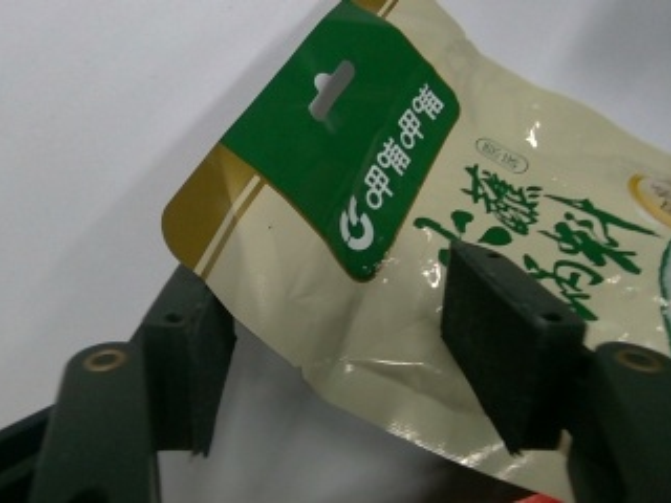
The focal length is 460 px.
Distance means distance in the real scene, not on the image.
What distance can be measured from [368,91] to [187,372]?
89mm

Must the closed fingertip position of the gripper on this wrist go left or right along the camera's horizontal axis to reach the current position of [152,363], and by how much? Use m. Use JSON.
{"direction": "left", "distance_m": 0.026}

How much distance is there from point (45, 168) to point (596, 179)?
0.161m

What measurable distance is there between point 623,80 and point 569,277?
9.1 cm

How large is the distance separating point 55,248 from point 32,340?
0.081 feet

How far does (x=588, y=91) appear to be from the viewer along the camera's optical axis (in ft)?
0.538

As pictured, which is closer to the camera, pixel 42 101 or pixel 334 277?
pixel 334 277

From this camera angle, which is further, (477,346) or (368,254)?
(368,254)

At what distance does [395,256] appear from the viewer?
11.6cm

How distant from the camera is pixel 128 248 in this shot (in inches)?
4.68

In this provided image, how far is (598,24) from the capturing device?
17.5cm

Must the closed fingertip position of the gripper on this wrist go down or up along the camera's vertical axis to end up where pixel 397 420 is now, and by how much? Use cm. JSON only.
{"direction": "down", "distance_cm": 2.8}

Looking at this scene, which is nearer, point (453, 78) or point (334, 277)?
point (334, 277)

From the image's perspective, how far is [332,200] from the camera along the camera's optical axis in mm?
108

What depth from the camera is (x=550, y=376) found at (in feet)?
0.234

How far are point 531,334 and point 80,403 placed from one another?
63 mm

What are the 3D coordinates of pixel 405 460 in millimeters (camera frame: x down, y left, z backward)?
(52, -17, -115)

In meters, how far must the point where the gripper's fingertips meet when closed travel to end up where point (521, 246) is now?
0.053

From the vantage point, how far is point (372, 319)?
4.18 inches

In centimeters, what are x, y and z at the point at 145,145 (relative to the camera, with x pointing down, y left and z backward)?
(-3.1, 5.6, -12.9)

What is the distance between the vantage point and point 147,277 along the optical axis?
11.7 centimetres

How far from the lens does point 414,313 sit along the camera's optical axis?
4.31 inches

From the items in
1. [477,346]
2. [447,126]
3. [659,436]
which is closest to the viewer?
[659,436]

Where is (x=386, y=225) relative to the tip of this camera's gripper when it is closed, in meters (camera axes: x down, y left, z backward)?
(-0.014, -0.014, -0.004)

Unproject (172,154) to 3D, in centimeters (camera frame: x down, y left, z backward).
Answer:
(-2.9, 4.8, -13.0)

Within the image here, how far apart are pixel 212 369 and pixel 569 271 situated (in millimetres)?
94

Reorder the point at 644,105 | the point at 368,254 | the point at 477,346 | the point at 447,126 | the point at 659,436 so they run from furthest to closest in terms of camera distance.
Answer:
1. the point at 644,105
2. the point at 447,126
3. the point at 368,254
4. the point at 477,346
5. the point at 659,436
